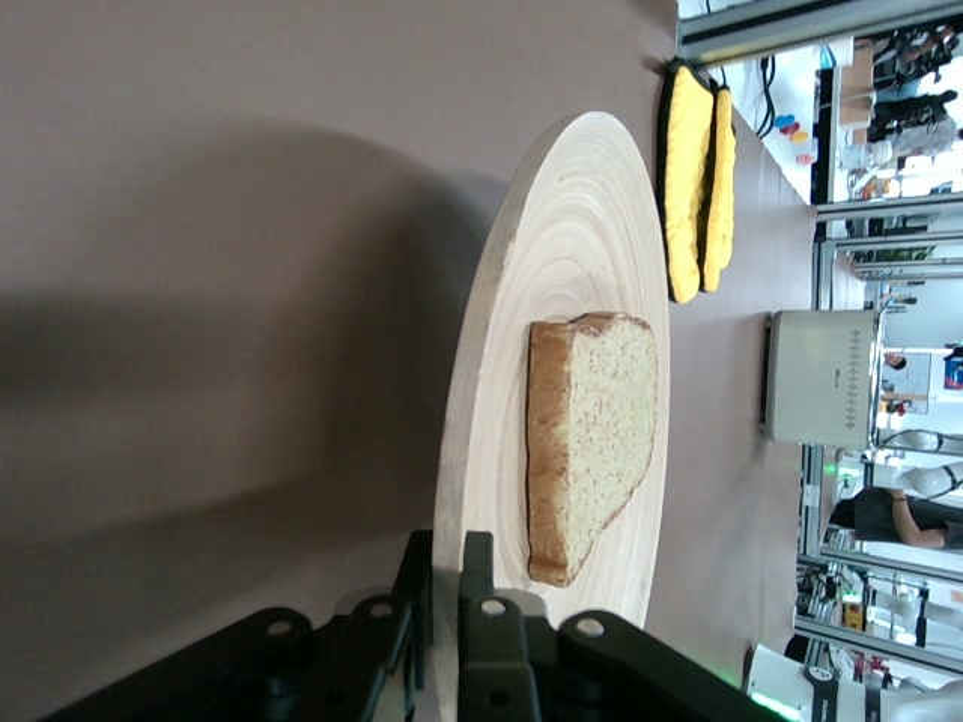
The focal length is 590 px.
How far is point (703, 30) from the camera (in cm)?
56.6
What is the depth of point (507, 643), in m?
0.105
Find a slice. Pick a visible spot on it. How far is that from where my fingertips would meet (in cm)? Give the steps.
Where the fingertips would meet: pixel (449, 588), depth ≈ 16.4 cm
Slice: pixel (593, 372), depth ≈ 25.4 cm
Forward = object depth - fingertip depth = 25.4 - 16.4 = 9.0 cm
Right of the fingertips ≈ 5.7 cm
Down from the fingertips ≈ -6.0 cm
Straight-line distance = sqrt(forward^2 + right^2 + down^2) = sqrt(9.0^2 + 5.7^2 + (-6.0)^2) = 12.2 cm
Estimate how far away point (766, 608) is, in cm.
124.5
